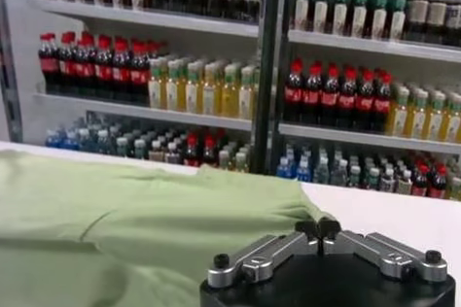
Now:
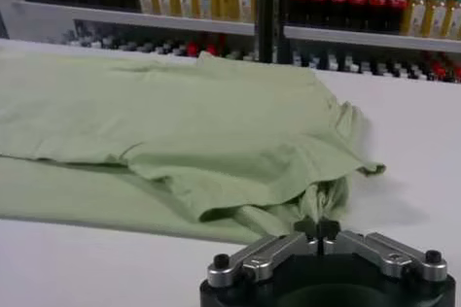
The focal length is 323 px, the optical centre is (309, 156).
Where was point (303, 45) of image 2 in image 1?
[296, 139]
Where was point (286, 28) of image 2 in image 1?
[280, 126]
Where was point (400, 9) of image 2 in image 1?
[384, 113]
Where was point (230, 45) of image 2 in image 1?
[229, 136]
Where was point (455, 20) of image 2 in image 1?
[434, 124]
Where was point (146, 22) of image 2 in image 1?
[152, 116]
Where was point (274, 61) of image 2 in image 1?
[268, 155]
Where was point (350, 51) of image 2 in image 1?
[339, 145]
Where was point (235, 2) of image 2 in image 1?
[236, 102]
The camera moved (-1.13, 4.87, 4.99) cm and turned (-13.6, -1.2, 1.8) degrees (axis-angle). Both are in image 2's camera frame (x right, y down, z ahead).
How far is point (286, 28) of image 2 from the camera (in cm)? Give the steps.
In image 1: (280, 126)
Lens distortion: small
Without the rotation = (280, 126) rotated by (13.6, 1.2, -1.8) degrees = (283, 46)
Disparity in y = 46 - 28 = 18 px
Pixels from centre = 46 - 156 = -110 px
Depth = (focal length * move down - pixels from centre * move ahead) / disparity = (323 * 4.87 - (-110) * 4.99) / 18 = (1573.01 - (-548.9)) / 18 = 2121.91 / 18 = 117.9 cm
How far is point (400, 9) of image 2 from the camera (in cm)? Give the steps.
In image 1: (384, 113)
Lens distortion: small
Without the rotation = (384, 113) rotated by (13.6, 1.2, -1.8) degrees = (394, 28)
Disparity in y = 28 - 9 = 19 px
Pixels from centre = 28 - 156 = -128 px
Depth = (focal length * move down - pixels from centre * move ahead) / disparity = (323 * 4.87 - (-128) * 4.99) / 19 = (1573.01 - (-638.72)) / 19 = 2211.73 / 19 = 116.4 cm
